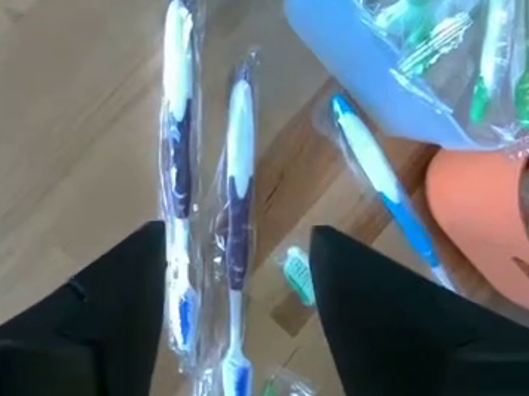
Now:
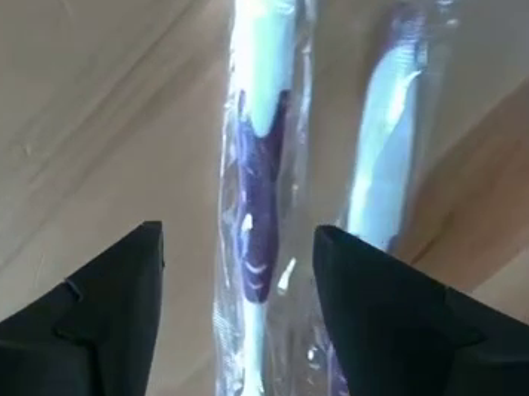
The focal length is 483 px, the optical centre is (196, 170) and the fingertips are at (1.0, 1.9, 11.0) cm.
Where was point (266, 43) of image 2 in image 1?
[179, 76]
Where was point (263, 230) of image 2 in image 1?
[183, 172]
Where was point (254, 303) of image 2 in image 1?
[180, 218]
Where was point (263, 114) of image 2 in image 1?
[179, 111]
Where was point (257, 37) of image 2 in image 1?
[176, 73]
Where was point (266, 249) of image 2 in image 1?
[185, 184]
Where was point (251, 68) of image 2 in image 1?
[173, 89]
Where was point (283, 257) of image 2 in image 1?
[194, 188]
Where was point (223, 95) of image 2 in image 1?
[159, 104]
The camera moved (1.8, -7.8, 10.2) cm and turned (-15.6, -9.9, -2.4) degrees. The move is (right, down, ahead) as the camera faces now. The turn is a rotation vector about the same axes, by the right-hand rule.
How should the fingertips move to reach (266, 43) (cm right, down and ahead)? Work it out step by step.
Match in image 1: (179, 76)
Lens distortion: small
Corrected for the turn = (179, 76) rotated by (15.6, 9.9, 2.4) degrees = (273, -73)
Disparity in y = -73 − 43 = -116 px
Pixels from centre = -73 − 170 = -243 px
Depth = (focal length × move down − pixels from centre × move ahead) / disparity = (483 × (-7.8) − (-243) × 10.2) / (-116) = (-3767.4 − (-2478.6)) / (-116) = -1288.8 / (-116) = 11.1 cm
Right of the camera = (x − centre x) × depth / focal length = (266 − 196) × 11.1 / 483 = 1.6 cm
Down from the camera = (y − centre y) × depth / focal length = (43 − 170) × 11.1 / 483 = -2.9 cm
From the fingertips = (right, down, depth) − fingertips = (1.6, -2.9, 11.1) − (1.0, 1.9, 11.0) = (0.6, -4.8, 0.1) cm
Between the fingers? no
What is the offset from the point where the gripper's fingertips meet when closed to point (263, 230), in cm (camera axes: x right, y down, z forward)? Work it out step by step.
Match in image 1: (183, 172)
Lens distortion: small
Corrected for the turn = (183, 172) rotated by (15.6, 9.9, 2.4) degrees = (271, 38)
Disparity in y = 38 − 230 = -192 px
Pixels from centre = 38 − 170 = -132 px
Depth = (focal length × move down − pixels from centre × move ahead) / disparity = (483 × (-7.8) − (-132) × 10.2) / (-192) = (-3767.4 − (-1346.4)) / (-192) = -2421 / (-192) = 12.6 cm
Right of the camera = (x − centre x) × depth / focal length = (263 − 196) × 12.6 / 483 = 1.7 cm
Down from the camera = (y − centre y) × depth / focal length = (230 − 170) × 12.6 / 483 = 1.6 cm
From the fingertips = (right, down, depth) − fingertips = (1.7, 1.6, 12.6) − (1.0, 1.9, 11.0) = (0.7, -0.3, 1.6) cm
Between the fingers? no
